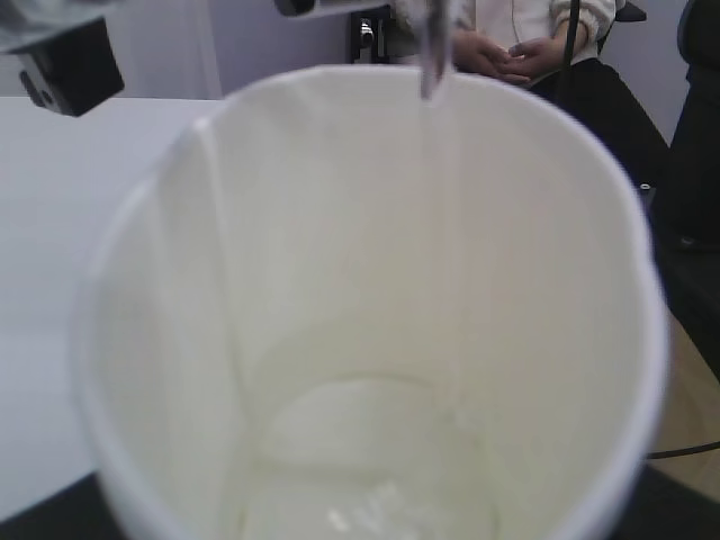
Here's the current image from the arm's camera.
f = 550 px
The depth of pixel (235, 77) is 124.8 cm.
In camera coordinates, pixel (716, 419) has a depth of 30.1 cm.
The z-distance from the camera to pixel (21, 443) is 28.3 cm.
The depth of pixel (119, 133) is 60.0 cm.
Measured from the camera, pixel (685, 163) is 37.8 cm away.
In this photo, of pixel (1, 473) and pixel (63, 212), the more distant one is pixel (63, 212).
